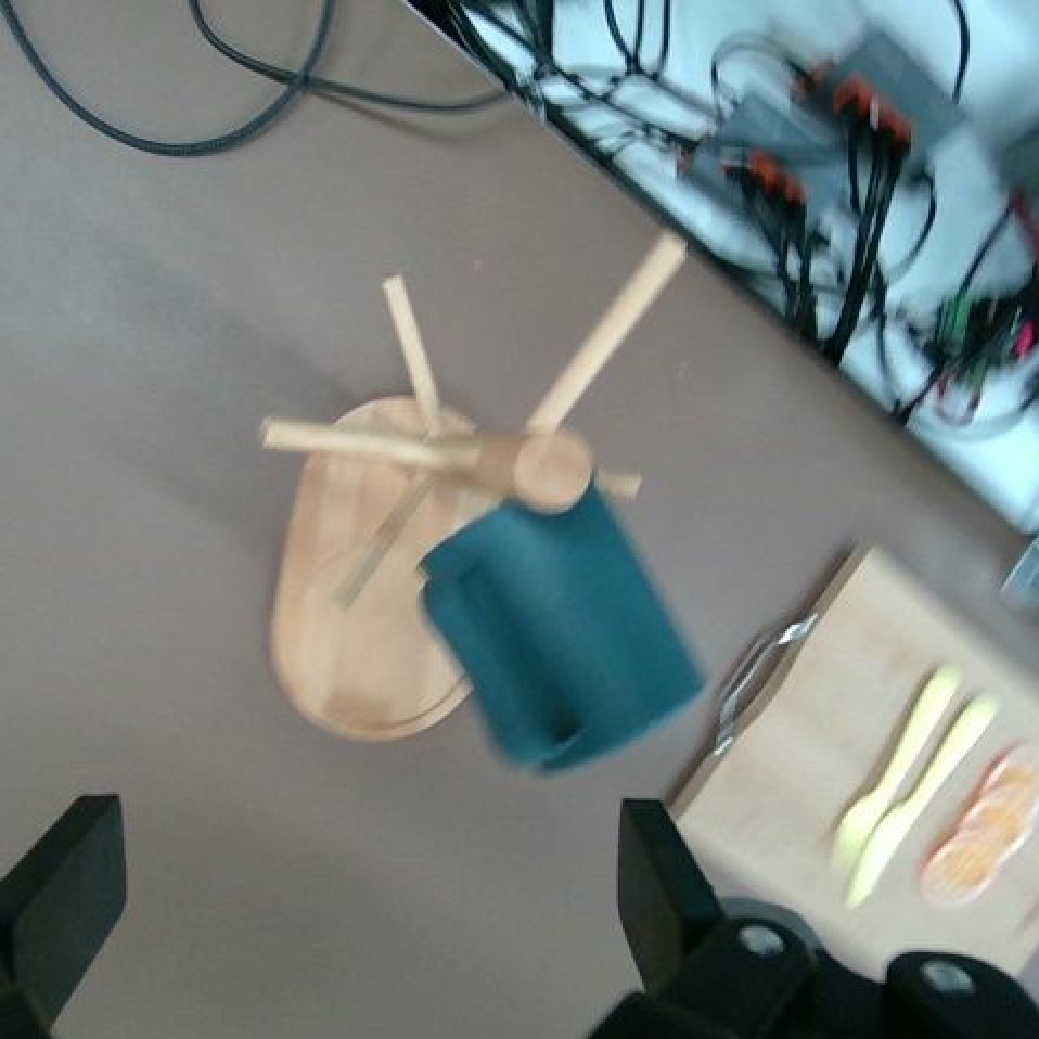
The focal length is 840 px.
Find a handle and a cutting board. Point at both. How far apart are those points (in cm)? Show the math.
Handle: at (940, 693), depth: about 60.4 cm
Cutting board: at (760, 807), depth: about 59.7 cm
Offset across the image: about 15.6 cm
Depth offset = 60.4 - 59.7 = 0.7 cm
Distance = sqrt(offset across the image^2 + depth offset^2) = sqrt(15.6^2 + 0.7^2) = 15.6 cm
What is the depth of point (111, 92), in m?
0.485
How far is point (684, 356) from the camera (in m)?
0.566
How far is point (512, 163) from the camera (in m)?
0.532
